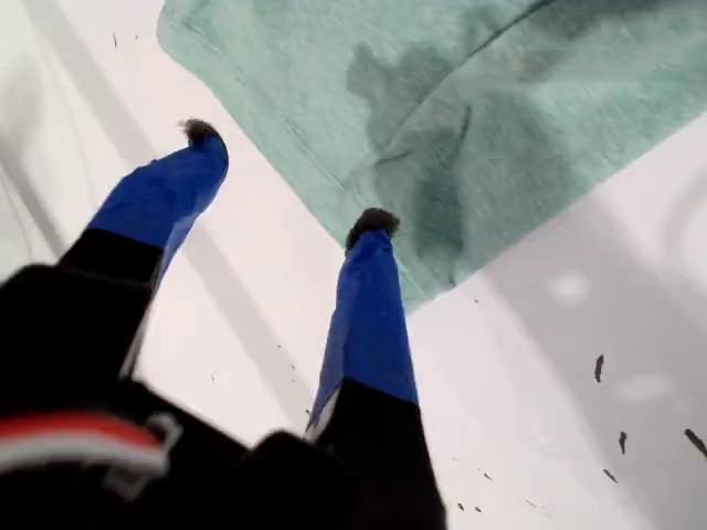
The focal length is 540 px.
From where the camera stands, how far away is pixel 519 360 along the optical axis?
0.213 metres

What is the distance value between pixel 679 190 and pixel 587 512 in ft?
0.461

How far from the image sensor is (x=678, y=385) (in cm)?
18.6

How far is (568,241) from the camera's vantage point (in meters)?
0.184

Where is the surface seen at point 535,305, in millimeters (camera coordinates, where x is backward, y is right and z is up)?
(-201, 68, -15)

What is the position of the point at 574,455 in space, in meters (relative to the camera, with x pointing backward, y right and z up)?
(-0.218, 0.090, -0.076)

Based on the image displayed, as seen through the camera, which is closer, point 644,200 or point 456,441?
point 644,200

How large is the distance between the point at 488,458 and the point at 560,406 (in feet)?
0.154

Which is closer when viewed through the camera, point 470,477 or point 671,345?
point 671,345

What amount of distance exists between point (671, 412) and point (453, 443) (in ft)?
0.303

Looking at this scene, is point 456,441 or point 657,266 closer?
point 657,266

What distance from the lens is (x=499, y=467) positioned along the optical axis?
0.789 ft

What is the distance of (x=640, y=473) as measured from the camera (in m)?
0.207

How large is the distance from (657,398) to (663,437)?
17 mm

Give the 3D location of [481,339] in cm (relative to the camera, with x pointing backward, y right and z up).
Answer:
(-21.9, 5.3, -3.0)

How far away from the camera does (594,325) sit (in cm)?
19.2

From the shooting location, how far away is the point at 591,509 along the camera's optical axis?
22.4 centimetres

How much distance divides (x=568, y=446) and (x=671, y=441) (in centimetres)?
3.7

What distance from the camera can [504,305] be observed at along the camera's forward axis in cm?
20.7

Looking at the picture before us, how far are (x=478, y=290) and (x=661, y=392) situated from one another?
0.231 ft

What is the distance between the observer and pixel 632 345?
0.188 meters
